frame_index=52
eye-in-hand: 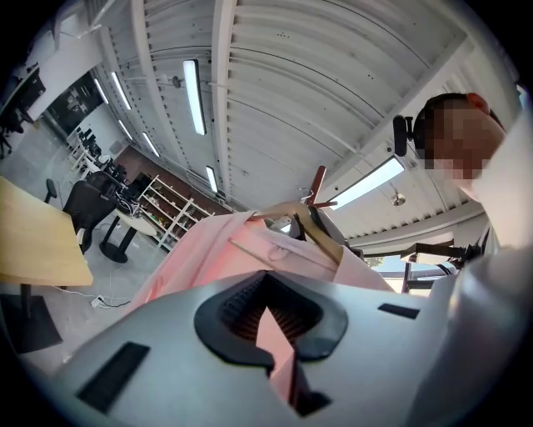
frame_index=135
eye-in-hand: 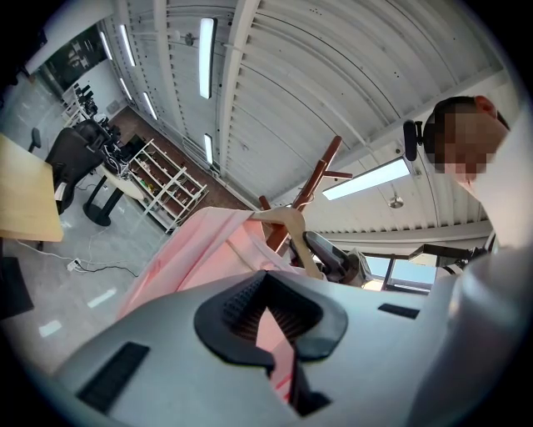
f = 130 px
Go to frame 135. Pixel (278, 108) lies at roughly 1.40 m from the camera.
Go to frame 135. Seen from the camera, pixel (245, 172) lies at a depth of 3.44 m.
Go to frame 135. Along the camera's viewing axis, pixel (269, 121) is 1.66 m out.
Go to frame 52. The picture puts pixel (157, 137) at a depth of 2.97 m.
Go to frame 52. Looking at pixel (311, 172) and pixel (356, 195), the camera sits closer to pixel (356, 195).
